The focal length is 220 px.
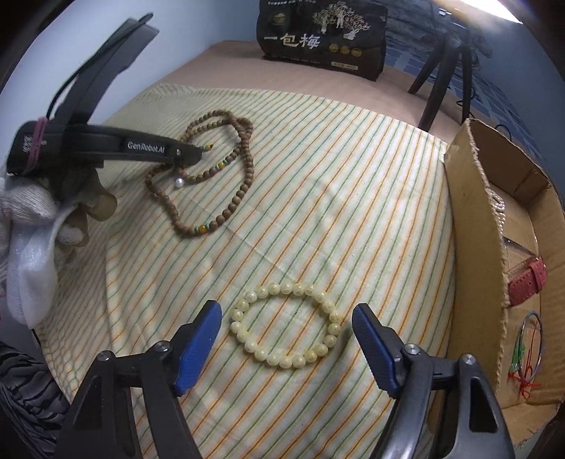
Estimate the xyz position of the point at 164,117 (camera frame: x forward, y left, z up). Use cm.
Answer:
(24.0, 17.4, 18.7)

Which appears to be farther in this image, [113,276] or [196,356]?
[113,276]

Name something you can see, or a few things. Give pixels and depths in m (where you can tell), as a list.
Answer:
- pearl strand (498, 204)
- cream bead bracelet (286, 324)
- white pearl (180, 183): 0.178 m
- red watch strap (526, 282)
- thin bangle (530, 349)
- cardboard box (473, 226)

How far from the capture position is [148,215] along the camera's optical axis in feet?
0.560

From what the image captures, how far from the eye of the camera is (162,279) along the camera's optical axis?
14.6 centimetres

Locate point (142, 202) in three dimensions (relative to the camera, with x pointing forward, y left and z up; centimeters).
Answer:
(17.8, 13.8, 4.2)

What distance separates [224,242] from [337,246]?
8.0 centimetres

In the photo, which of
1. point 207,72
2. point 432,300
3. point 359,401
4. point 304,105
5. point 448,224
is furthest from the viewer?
point 207,72

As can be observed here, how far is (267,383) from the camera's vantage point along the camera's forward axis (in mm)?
113

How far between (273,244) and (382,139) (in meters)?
0.160

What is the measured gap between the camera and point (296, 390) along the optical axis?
0.111m

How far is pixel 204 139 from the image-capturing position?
20.7cm

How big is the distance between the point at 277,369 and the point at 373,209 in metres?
0.133

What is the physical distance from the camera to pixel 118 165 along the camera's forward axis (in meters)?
0.209

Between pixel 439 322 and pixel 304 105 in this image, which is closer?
pixel 439 322

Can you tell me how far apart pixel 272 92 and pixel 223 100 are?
0.225 feet

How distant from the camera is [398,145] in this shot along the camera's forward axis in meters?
0.187

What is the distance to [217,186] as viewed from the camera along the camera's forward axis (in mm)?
176
